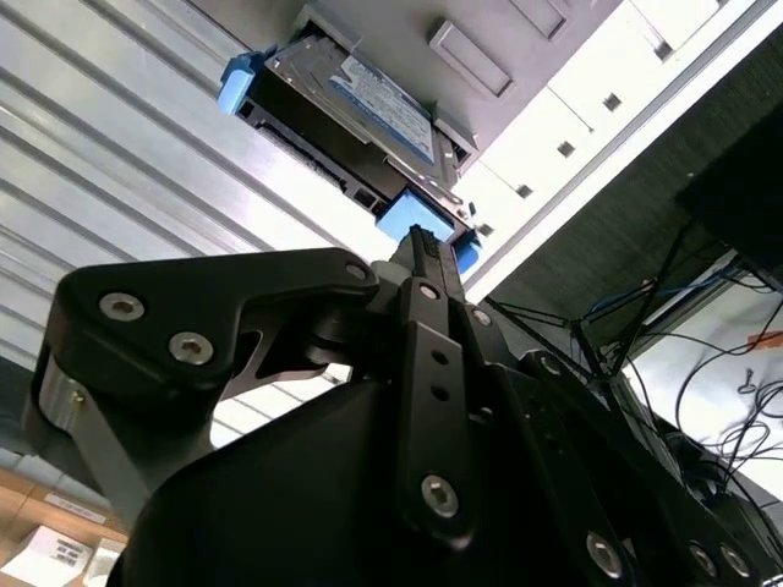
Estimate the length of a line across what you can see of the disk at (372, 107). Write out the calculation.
Physical span ~ 9.4 cm
Edge pixels: (291, 45), (456, 172)
Span in the image = sqrt((456 - 291)**2 + (172 - 45)**2) = 208 px
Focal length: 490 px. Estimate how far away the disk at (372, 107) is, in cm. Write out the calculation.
Distance = focal length * physical span / span in the image = 490 * 9.4 / 208 = 22.1 cm
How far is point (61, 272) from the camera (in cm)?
39.0
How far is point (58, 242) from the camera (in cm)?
37.6
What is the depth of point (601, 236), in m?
1.203
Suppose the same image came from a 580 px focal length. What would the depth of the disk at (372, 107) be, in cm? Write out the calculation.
Distance = focal length * physical span / span in the image = 580 * 9.4 / 208 = 26.2 cm
